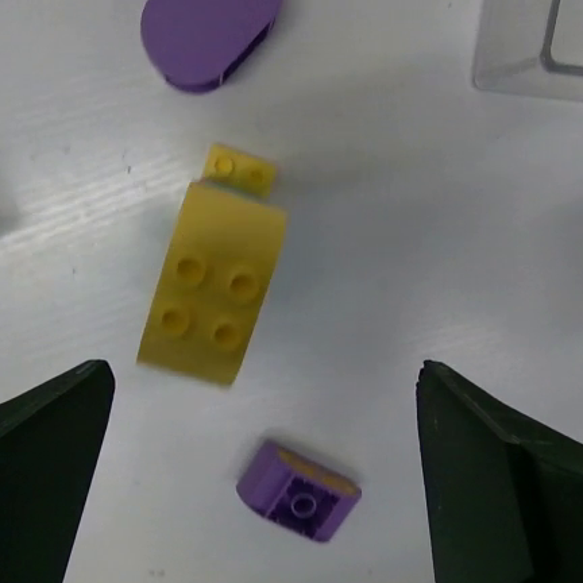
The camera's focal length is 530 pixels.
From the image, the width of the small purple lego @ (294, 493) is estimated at 4 cm.
